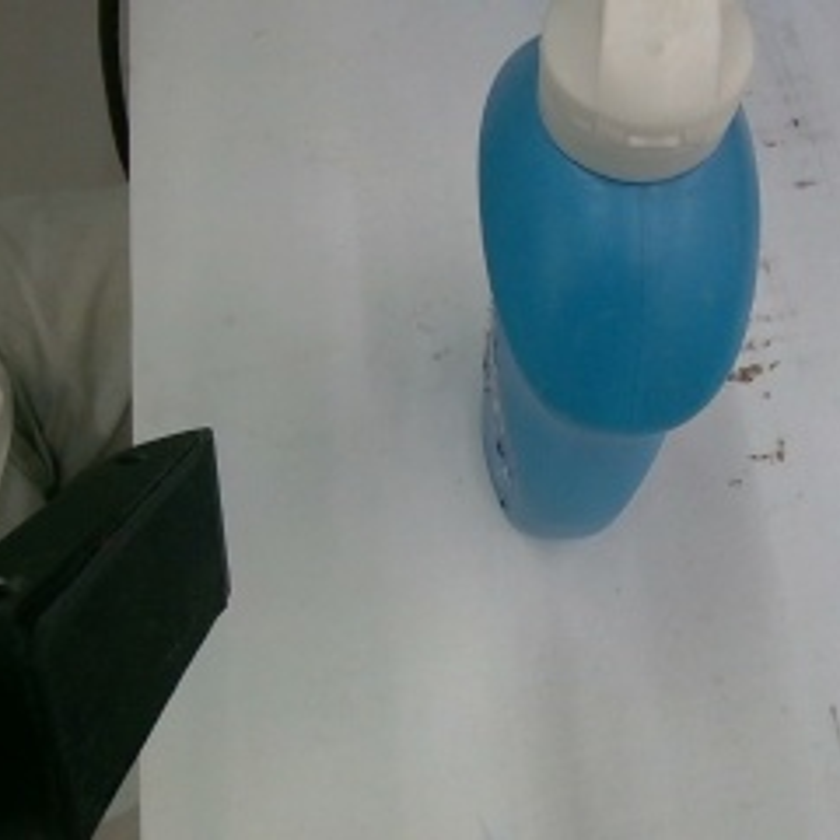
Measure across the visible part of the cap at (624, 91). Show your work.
Physical size ≈ 3.0 cm
Endpoints: (540, 91), (740, 91)
Size in pixels = 740 − 540 = 200 px
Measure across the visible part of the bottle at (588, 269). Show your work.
Physical size ≈ 4.8 cm
Endpoints: (488, 269), (754, 269)
Size in pixels = 754 − 488 = 266 px
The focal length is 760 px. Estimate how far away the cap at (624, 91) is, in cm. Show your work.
Depth = focal length × physical size / size in pixels = 760 × 3.0 / 200 = 11.4 cm
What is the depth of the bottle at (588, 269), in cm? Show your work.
Depth = focal length × physical size / size in pixels = 760 × 4.8 / 266 = 13.7 cm
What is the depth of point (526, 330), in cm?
14.0
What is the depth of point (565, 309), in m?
0.14
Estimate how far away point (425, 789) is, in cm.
25.7
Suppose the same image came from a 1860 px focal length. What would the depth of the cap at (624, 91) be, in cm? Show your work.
Depth = focal length × physical size / size in pixels = 1860 × 3.0 / 200 = 27.9 cm
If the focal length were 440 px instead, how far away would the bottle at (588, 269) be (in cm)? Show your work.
Depth = focal length × physical size / size in pixels = 440 × 4.8 / 266 = 7.9 cm
